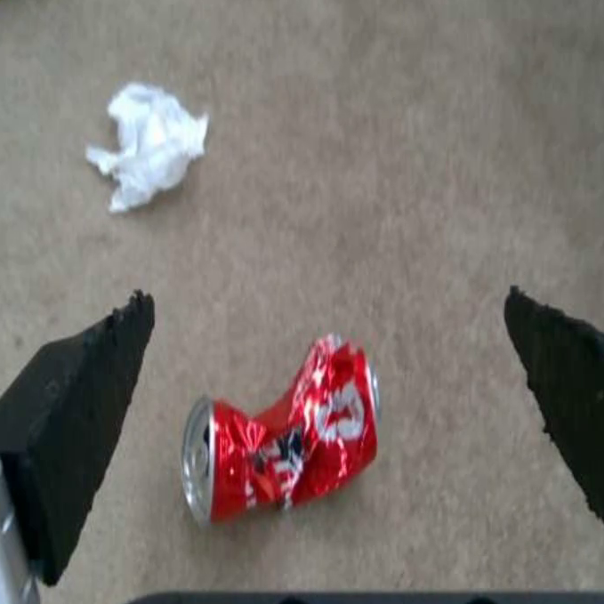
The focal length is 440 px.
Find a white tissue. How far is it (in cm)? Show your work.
Location: (146, 141)
Edges: (109, 209), (174, 96)
Size in pixels = √((174 - 109)² + (209 - 96)²) = 130 px
True size ≈ 10.9 cm
Distance = focal length × true size / size in pixels = 440 × 10.9 / 130 = 36.9 cm
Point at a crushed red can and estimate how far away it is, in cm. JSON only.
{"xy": [286, 436], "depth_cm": 27.1}
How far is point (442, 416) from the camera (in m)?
0.326
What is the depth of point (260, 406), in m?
0.310
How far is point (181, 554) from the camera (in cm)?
26.4
